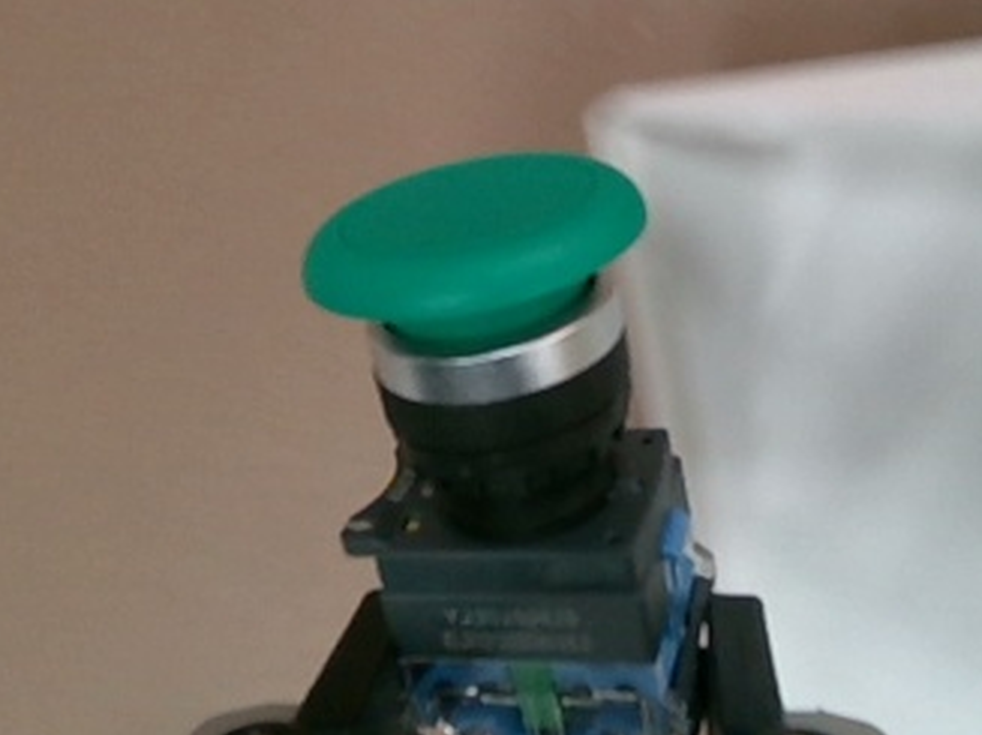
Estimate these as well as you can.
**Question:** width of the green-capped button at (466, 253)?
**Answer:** 0.039m

